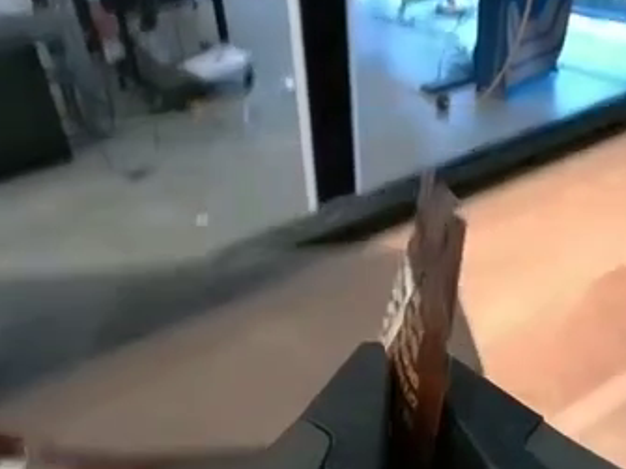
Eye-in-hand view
What is the distance between the camera and the surface at <301, 21>? 1.65 m
For the log: distance between the surface at <199, 264> and the surface at <56, 53>? 2.87 m
How far off is the surface at <154, 367> from whoever took this picture? 0.27 m
What's the z-distance of the surface at <230, 85> from the camera? 3.25 m
Guess how far the surface at <270, 47> is from the lens. 3.85 m
If I'm looking through this camera, how far away is the surface at <176, 51>? 3.52 m
Which is closer: the surface at <199, 264>, the surface at <56, 53>? the surface at <199, 264>
